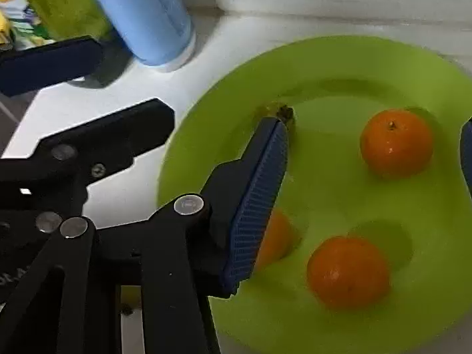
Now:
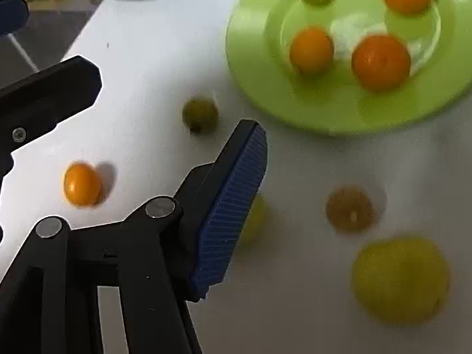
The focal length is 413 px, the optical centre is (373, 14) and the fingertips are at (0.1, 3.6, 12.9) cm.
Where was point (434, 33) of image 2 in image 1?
[432, 210]
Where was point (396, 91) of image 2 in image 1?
[375, 309]
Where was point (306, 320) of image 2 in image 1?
out of view
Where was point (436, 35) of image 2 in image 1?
[433, 214]
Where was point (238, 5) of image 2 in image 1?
[189, 116]
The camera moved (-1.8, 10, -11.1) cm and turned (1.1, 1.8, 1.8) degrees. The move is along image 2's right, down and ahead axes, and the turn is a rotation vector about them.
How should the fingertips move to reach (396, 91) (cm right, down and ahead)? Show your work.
Same point in image 1: (375, 309)
Lens distortion: too large to triangulate
Estimated depth ≈ 28.3 cm
Right of the camera = (x - centre x) · depth / focal length = (396 - 373) · 28.3 / 413 = 1.6 cm
Down from the camera = (y - centre y) · depth / focal length = (91 - 14) · 28.3 / 413 = 5.3 cm
Offset = (right, down, depth) - fingertips = (1.6, 5.3, 28.3) - (0.1, 3.6, 12.9) = (1.5, 1.7, 15.4) cm
Would the fingertips close on that exact spot? no
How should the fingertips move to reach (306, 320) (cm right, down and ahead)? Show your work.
Same point in image 1: out of view, so can't triangulate
Estimated depth ≈ 18.3 cm
Right of the camera ≈ -3.8 cm
Down from the camera ≈ 17.3 cm
Offset = (right, down, depth) - fingertips = (-3.8, 17.3, 18.3) - (0.1, 3.6, 12.9) = (-3.9, 13.7, 5.4) cm
Would the fingertips close on that exact spot? no
